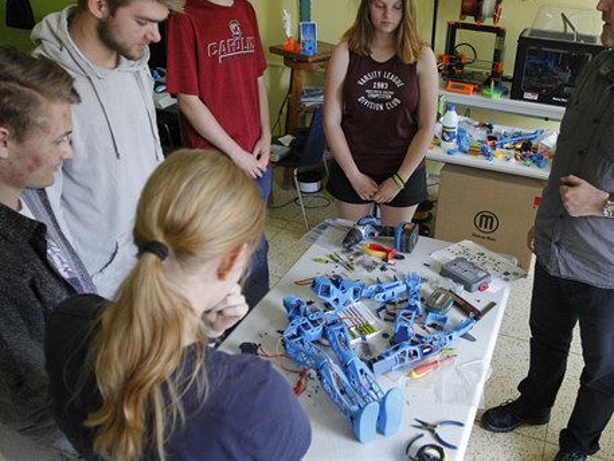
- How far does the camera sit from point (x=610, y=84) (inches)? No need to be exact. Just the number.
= 92
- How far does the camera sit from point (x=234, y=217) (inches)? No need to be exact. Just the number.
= 61
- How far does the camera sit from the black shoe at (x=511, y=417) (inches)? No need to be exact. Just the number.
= 116
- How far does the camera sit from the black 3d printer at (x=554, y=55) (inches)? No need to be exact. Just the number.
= 153
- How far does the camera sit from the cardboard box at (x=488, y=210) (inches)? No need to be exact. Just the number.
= 156
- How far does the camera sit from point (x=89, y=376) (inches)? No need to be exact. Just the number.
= 60
